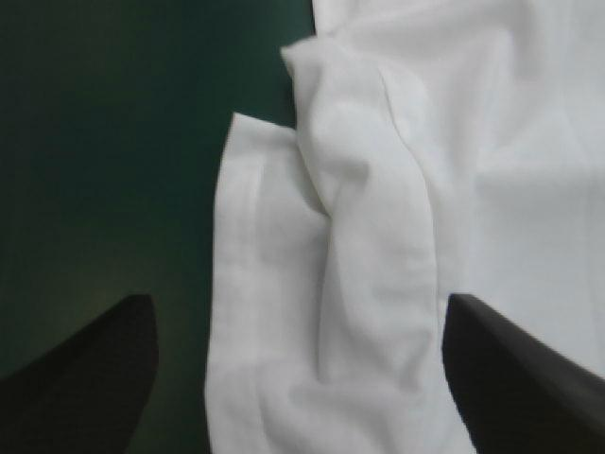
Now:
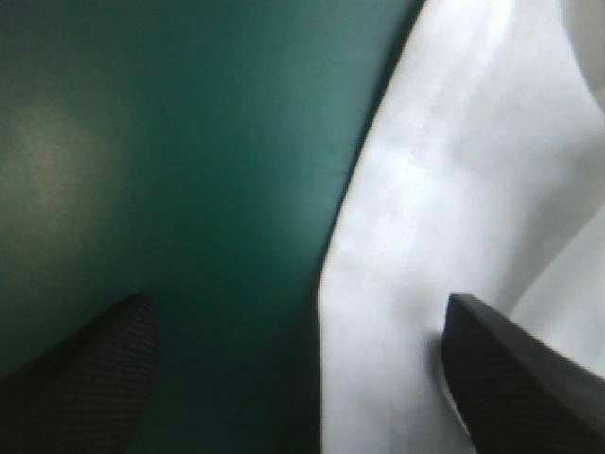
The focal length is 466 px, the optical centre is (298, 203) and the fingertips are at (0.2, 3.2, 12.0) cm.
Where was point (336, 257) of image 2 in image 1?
[213, 335]
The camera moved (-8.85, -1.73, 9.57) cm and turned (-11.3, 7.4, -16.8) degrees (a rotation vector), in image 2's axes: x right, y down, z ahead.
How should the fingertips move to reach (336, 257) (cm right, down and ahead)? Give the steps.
In image 1: (213, 335)
Lens distortion: small
With the camera's turn undone = (213, 335) rotated by (11.3, -7.4, 16.8) degrees = (131, 205)
Disparity in x = 131 − 336 = -205 px
Pixels from centre = 131 − 298 = -167 px
Depth = (focal length × move right − pixels from centre × move ahead) ÷ disparity = (466 × (-8.85) − (-167) × 9.57) ÷ (-205) = (-4124.1 − (-1598.19)) ÷ (-205) = -2525.91 ÷ (-205) = 12.3 cm
Right of the camera = (x − centre x) × depth ÷ focal length = (336 − 298) × 12.3 ÷ 466 = 1.0 cm
Down from the camera = (y − centre y) × depth ÷ focal length = (257 − 203) × 12.3 ÷ 466 = 1.4 cm
Offset = (right, down, depth) − fingertips = (1.0, 1.4, 12.3) − (0.2, 3.2, 12.0) = (0.8, -1.8, 0.3) cm
If I closed now, would that point be between the fingertips? maybe
